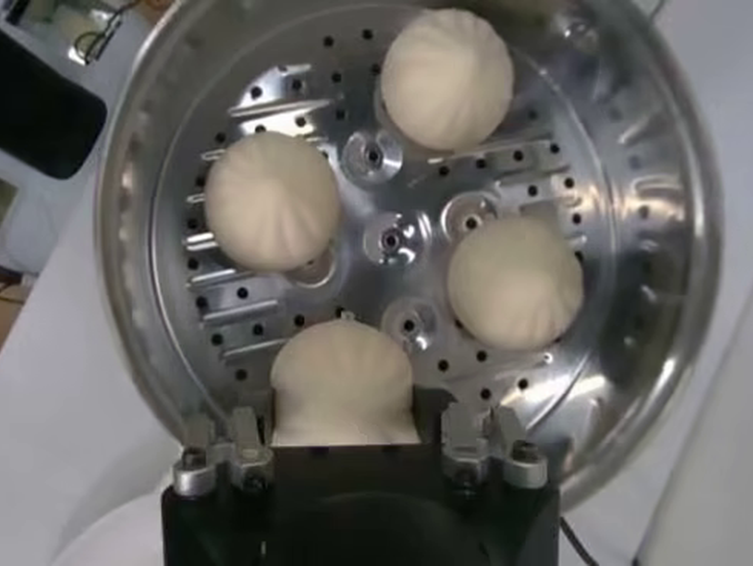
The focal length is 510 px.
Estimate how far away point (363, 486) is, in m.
0.143
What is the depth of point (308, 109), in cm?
28.4
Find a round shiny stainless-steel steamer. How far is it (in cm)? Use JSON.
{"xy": [597, 162], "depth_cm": 28.2}
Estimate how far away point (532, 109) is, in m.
0.286
